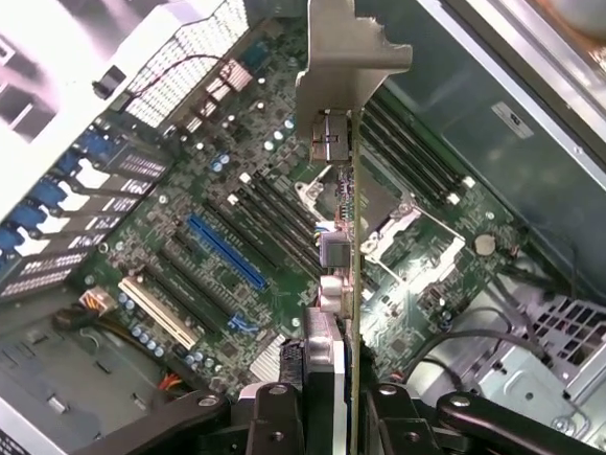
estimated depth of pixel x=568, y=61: 15.8in
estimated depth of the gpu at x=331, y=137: 5.1in
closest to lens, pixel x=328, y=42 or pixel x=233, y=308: Pixel x=328, y=42
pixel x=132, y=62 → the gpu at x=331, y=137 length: 5.9in
